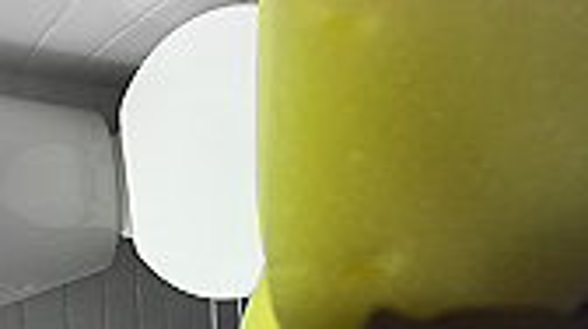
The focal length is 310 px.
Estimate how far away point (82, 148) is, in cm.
59.9
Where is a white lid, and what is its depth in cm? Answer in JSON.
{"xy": [187, 176], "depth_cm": 31.2}
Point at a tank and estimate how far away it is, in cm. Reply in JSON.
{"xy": [54, 194], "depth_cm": 55.4}
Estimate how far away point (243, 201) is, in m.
0.265
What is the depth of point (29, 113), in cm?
55.5
